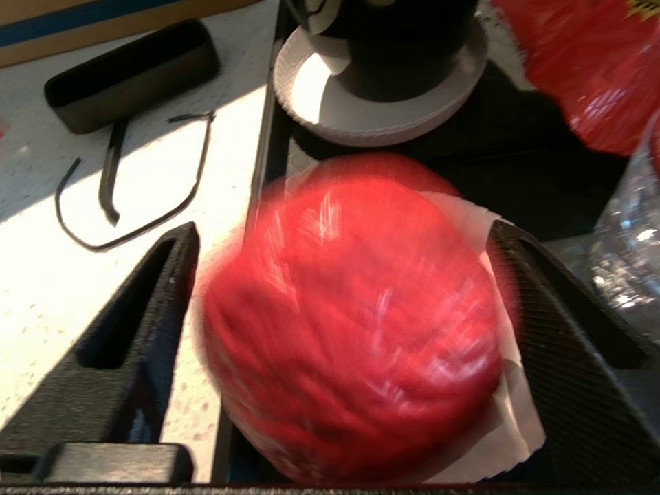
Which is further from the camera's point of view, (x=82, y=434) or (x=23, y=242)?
(x=23, y=242)

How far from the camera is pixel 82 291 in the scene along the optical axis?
0.221 meters

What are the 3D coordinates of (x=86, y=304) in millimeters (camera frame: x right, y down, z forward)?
(-123, 29, 217)

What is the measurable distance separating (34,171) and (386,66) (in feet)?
0.742

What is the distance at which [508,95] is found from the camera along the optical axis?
233 millimetres

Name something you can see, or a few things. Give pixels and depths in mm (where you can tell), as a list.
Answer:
- red packet (588, 62)
- white saucer (383, 116): 245 mm

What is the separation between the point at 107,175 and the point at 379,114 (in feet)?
0.527

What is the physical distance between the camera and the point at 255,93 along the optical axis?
0.888ft

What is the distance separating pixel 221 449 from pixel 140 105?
0.216m

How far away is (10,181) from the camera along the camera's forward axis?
273 millimetres

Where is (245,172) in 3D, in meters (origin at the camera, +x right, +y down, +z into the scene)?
(-0.046, -0.040, 0.239)

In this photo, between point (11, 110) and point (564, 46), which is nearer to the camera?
point (564, 46)

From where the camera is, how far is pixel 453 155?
0.222m

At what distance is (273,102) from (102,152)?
0.111 meters

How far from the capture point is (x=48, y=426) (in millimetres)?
63

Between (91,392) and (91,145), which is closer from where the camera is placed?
(91,392)

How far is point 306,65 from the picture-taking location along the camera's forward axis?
272mm

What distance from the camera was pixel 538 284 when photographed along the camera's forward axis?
9.4 cm
